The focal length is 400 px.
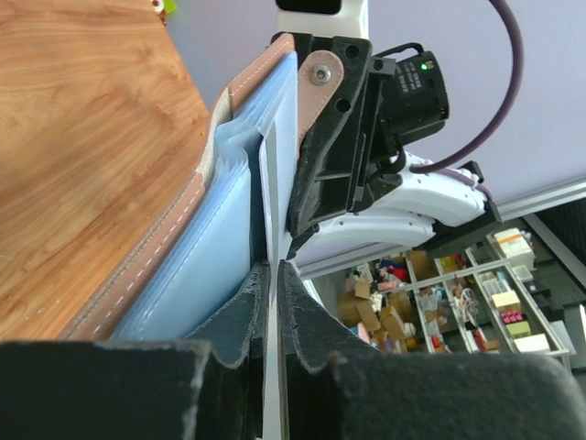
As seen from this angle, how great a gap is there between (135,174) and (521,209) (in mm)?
676

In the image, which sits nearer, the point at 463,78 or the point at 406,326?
the point at 463,78

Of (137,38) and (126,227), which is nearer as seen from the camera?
(126,227)

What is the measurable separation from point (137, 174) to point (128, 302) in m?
0.403

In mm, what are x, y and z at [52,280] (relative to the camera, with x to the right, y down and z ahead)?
(-187, 47, 298)

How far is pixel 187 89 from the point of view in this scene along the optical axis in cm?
64.9

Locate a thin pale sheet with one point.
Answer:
(271, 211)

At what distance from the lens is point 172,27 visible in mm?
687

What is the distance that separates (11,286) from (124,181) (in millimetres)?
175

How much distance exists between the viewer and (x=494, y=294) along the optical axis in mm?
4519

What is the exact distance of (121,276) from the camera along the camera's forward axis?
0.078m

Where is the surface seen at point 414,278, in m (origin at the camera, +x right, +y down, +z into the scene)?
(1.546, 0.746, 5.116)

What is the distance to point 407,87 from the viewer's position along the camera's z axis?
29.7 centimetres

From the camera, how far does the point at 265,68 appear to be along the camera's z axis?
5.29 inches

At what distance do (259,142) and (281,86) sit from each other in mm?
30

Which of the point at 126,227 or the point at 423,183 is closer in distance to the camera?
the point at 126,227

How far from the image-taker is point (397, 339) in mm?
4341

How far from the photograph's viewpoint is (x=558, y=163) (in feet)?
2.350
